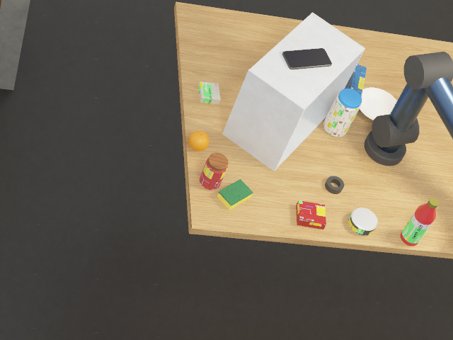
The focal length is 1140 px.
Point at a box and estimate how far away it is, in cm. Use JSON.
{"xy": [209, 93], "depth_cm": 358.8}
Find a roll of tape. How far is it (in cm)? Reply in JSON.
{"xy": [336, 181], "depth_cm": 351.6}
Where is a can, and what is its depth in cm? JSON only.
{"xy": [362, 221], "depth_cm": 341.0}
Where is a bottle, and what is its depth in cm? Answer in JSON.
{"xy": [420, 222], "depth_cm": 336.3}
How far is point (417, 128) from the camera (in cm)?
356.6
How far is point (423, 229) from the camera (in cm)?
338.4
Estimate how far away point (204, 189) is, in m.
3.369
